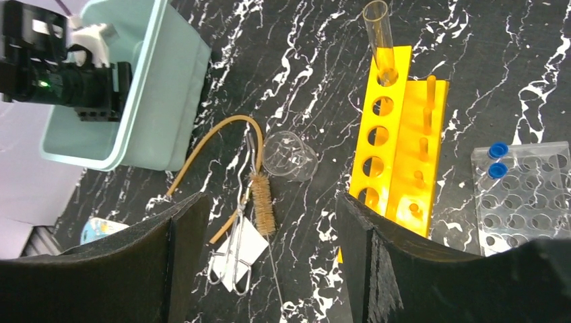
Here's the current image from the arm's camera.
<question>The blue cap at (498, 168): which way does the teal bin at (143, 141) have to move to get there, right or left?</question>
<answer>Right</answer>
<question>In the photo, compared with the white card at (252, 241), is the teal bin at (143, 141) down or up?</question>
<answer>Up</answer>
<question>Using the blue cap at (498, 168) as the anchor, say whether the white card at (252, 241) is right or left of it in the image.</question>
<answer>Left</answer>
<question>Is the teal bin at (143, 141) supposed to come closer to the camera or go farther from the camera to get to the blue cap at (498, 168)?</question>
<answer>Closer</answer>
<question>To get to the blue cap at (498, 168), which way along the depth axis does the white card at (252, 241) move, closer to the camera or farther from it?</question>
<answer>Closer</answer>
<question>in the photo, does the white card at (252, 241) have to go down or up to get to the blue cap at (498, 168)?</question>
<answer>Up</answer>
